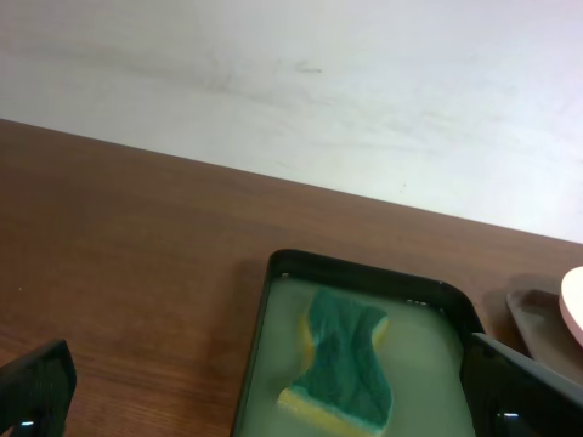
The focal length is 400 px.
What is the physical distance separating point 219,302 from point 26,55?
509mm

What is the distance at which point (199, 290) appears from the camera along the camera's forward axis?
0.365 m

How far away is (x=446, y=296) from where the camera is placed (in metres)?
0.381

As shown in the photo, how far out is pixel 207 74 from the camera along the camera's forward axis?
564 mm

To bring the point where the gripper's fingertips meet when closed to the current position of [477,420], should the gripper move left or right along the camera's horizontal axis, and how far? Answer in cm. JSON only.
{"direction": "right", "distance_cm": 4.8}

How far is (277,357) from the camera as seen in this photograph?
12.16 inches

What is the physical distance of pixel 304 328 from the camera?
0.318m

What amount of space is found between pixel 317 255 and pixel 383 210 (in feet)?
0.838

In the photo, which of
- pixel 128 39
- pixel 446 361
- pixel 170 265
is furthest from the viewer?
pixel 128 39

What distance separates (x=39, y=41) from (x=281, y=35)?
358 mm

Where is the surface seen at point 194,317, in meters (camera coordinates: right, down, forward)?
(-0.083, 0.085, 0.335)

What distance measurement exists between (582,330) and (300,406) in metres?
0.296

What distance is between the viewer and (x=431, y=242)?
1.796 feet

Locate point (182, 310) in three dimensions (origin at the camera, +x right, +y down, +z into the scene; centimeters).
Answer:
(-9.5, 8.0, 33.9)

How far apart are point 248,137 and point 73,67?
0.924 feet

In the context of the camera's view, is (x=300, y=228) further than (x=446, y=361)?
Yes

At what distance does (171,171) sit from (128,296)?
27.6 centimetres

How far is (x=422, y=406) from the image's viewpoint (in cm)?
30.0

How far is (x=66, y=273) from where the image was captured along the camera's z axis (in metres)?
0.346

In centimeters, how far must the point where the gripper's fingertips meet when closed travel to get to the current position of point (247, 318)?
26.0

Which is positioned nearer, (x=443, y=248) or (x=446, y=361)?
(x=446, y=361)

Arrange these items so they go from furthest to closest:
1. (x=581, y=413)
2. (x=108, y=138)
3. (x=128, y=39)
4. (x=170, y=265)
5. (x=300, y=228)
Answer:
1. (x=108, y=138)
2. (x=128, y=39)
3. (x=300, y=228)
4. (x=170, y=265)
5. (x=581, y=413)

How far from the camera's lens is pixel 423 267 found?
485 mm

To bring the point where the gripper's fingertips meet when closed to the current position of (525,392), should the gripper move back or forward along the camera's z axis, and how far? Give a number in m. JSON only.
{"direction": "back", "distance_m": 0.020}

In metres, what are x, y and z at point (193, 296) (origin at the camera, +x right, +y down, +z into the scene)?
(-0.090, 0.072, 0.357)

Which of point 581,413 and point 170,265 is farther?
point 170,265

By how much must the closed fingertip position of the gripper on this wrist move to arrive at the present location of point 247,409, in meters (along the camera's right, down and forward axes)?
(-0.024, 0.096, 0.170)
